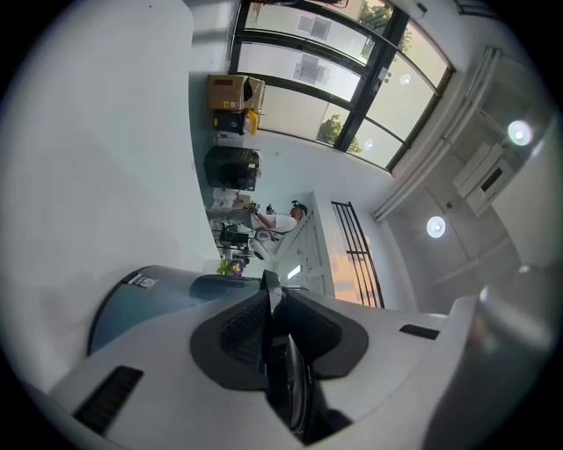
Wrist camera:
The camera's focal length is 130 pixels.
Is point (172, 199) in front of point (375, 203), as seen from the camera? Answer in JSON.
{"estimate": true}
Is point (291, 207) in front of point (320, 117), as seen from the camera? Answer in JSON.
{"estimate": false}
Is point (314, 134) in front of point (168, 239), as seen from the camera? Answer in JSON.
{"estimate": false}
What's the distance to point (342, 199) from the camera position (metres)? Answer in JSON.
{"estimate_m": 3.55}
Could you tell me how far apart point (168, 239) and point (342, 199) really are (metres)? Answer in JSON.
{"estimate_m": 3.99}
